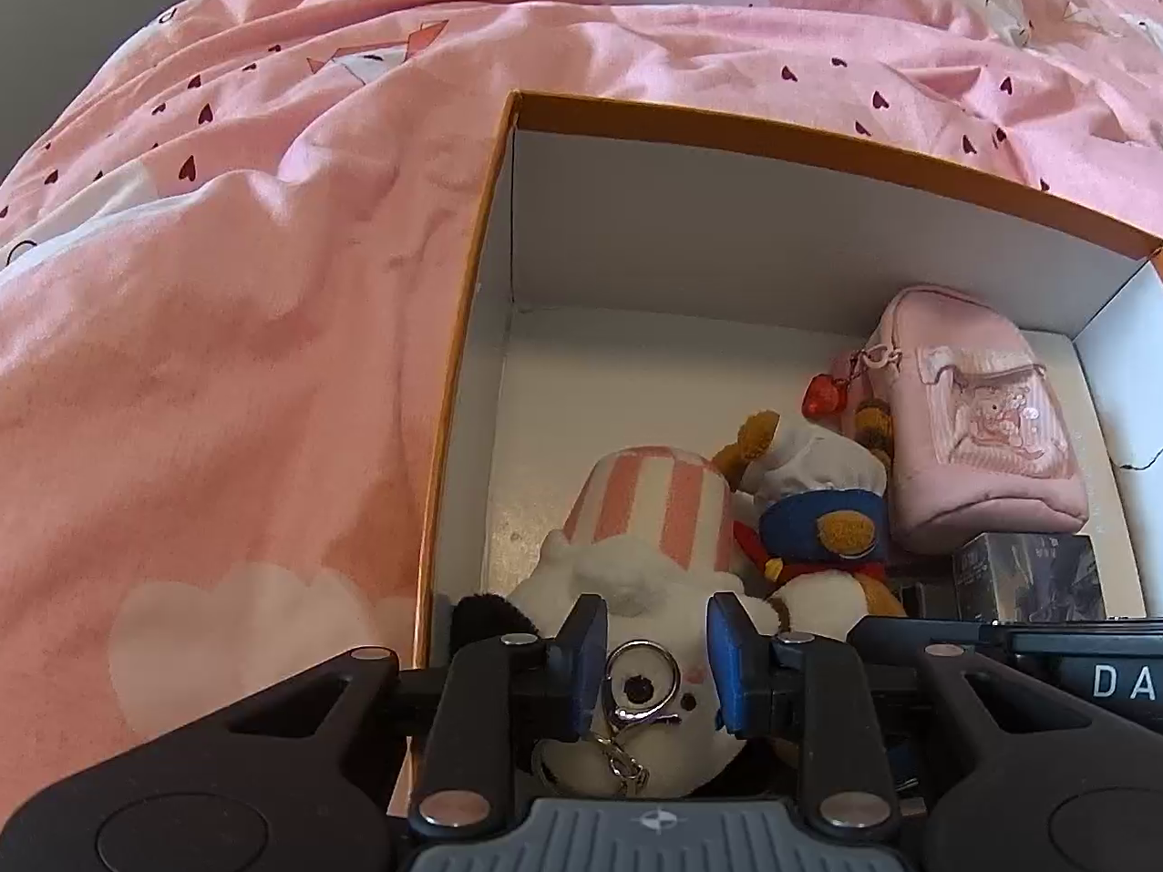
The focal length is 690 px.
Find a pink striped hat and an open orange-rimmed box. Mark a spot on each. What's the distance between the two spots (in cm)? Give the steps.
Pink striped hat: pixel (645, 514), depth: about 19.6 cm
Open orange-rimmed box: pixel (828, 145), depth: about 22.2 cm
Offset across the image: about 14.3 cm
Depth offset = 22.2 - 19.6 = 2.6 cm
Distance = sqrt(offset across the image^2 + depth offset^2) = sqrt(14.3^2 + 2.6^2) = 14.5 cm
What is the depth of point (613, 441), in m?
0.27
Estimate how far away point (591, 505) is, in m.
0.20
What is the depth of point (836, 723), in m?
0.08
